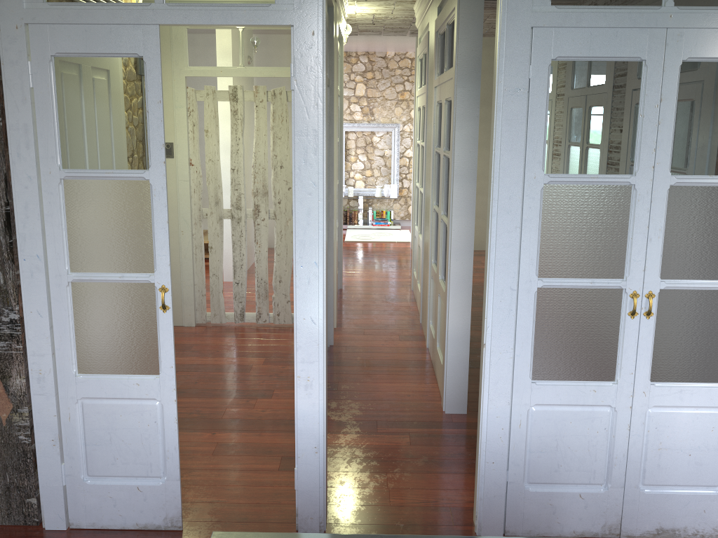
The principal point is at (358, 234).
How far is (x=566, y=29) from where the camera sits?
2.38m

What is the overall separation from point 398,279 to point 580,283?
15.7 feet

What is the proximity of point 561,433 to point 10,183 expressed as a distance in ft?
8.38

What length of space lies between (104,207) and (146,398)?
0.85 meters

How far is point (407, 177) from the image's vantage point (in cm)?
1089

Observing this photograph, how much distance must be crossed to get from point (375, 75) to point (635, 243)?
8573 mm

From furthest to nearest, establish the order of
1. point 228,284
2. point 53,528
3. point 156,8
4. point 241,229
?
point 228,284, point 241,229, point 53,528, point 156,8

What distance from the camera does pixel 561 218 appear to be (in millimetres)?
2527

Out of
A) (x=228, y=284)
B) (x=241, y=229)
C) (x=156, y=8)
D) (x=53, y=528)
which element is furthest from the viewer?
(x=228, y=284)

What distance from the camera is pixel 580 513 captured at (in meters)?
2.74

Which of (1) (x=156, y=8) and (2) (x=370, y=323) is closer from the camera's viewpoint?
(1) (x=156, y=8)

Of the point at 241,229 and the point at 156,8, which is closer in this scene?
the point at 156,8

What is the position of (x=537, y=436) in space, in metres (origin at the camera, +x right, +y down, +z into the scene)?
(0.77, 0.88, 2.69)

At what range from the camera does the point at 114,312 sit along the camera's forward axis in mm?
2627

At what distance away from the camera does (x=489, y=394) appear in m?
2.64

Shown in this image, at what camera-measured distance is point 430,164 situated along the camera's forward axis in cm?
507

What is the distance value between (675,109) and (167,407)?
95.4 inches

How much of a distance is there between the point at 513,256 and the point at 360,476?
150cm

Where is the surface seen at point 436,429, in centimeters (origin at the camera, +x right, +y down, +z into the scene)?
(47, 118, 373)

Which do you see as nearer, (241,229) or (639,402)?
(639,402)

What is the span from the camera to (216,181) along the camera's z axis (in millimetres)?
5380

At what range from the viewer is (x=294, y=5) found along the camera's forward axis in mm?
2371

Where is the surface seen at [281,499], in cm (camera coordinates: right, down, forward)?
(-38, 129, 303)
